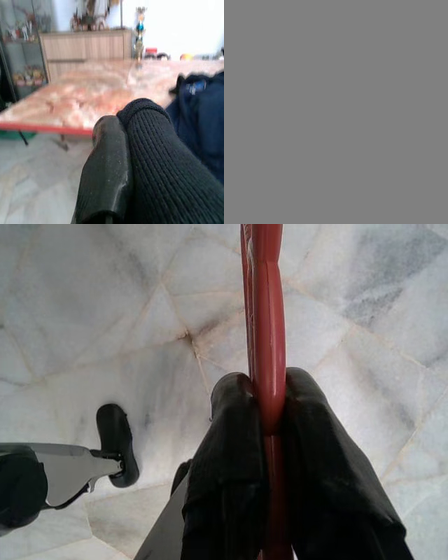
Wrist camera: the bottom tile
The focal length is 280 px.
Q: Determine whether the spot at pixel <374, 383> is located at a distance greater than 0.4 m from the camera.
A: yes
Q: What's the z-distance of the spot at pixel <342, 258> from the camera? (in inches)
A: about 24.5 in
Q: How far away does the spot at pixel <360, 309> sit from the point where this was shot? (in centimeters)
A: about 62.9 cm
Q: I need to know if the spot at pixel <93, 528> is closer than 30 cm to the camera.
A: no
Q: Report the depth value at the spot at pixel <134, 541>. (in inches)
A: about 26.6 in
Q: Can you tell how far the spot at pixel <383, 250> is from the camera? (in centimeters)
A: about 62.1 cm
